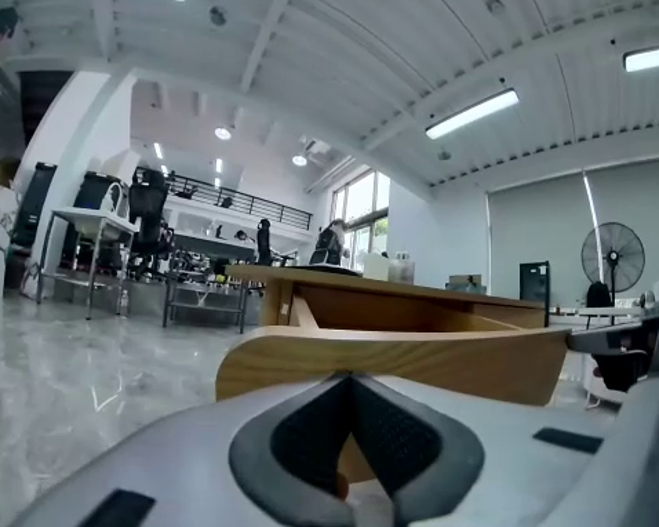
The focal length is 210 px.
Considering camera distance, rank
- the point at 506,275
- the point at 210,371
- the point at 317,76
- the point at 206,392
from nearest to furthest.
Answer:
the point at 206,392, the point at 210,371, the point at 317,76, the point at 506,275

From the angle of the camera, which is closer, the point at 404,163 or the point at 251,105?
the point at 251,105

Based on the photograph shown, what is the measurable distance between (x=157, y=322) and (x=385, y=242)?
5.154 metres

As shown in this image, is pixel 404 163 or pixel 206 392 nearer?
pixel 206 392

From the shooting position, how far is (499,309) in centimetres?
39.4

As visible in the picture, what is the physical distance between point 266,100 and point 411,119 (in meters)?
1.879

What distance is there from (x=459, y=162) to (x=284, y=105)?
3.025 meters

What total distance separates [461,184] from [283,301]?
4491mm

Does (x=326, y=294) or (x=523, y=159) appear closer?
(x=326, y=294)

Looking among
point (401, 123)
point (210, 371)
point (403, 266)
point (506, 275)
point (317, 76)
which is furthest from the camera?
point (506, 275)

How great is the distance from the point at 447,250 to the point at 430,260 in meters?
0.402

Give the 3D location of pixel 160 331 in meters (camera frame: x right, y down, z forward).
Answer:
(-1.282, 0.498, 1.317)

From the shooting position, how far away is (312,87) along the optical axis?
2.234 metres

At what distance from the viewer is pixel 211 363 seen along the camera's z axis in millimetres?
985

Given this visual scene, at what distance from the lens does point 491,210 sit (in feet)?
10.332

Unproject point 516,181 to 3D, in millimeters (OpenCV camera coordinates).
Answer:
(3179, -1466, 2668)

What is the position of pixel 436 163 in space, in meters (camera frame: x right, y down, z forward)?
(1.921, -1.862, 3.330)

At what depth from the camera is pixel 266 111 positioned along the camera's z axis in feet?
7.798

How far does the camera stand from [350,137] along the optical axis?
117.40 inches

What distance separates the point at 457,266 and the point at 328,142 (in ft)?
10.187

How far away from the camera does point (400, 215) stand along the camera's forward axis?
4.863 metres

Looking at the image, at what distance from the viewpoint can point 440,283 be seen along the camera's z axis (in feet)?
12.115

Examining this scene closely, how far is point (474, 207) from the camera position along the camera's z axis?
3.314m
